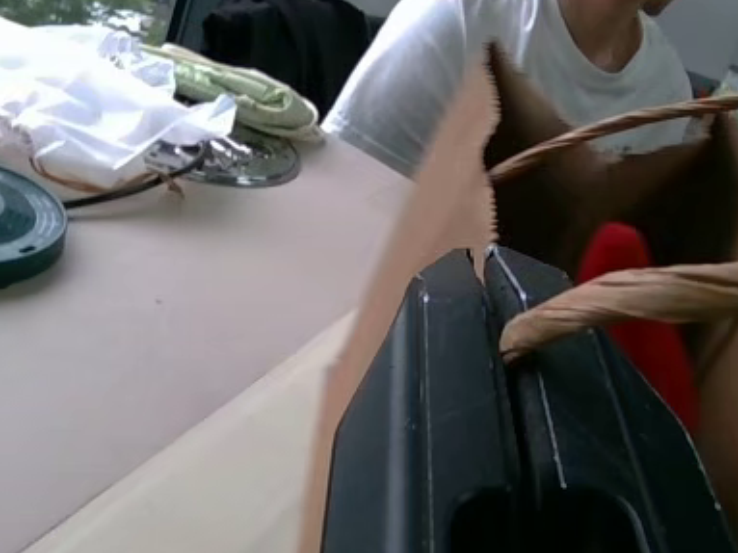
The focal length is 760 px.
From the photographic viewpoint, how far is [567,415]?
62 millimetres

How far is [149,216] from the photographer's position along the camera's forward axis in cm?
48.8

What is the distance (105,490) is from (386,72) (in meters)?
0.656

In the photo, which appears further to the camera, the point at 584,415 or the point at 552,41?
the point at 552,41

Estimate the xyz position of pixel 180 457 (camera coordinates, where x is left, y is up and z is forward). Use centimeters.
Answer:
(7.5, -7.2, 31.4)

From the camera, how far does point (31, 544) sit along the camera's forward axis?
0.258 meters

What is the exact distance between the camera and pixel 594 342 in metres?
0.068

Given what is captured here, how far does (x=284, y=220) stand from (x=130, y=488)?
0.964 ft

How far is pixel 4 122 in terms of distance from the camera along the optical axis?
46.2 centimetres

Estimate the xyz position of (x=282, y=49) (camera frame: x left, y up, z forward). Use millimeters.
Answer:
(107, 281, 943)

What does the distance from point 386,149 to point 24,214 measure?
0.526 m

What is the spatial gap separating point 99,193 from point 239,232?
3.58 inches

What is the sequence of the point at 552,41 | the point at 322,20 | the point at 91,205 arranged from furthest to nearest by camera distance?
the point at 322,20 > the point at 552,41 > the point at 91,205

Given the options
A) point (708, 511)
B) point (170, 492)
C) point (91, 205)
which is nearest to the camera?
point (708, 511)

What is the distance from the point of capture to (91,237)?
0.438 meters

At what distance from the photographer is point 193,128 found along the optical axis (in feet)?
1.771

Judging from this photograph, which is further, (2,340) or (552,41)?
(552,41)

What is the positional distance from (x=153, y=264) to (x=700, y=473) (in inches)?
15.95

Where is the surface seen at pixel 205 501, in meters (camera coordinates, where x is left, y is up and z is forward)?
(0.061, -0.085, 0.297)

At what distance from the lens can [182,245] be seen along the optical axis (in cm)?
47.1

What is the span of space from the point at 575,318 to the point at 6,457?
0.889 ft

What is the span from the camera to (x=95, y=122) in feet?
1.613
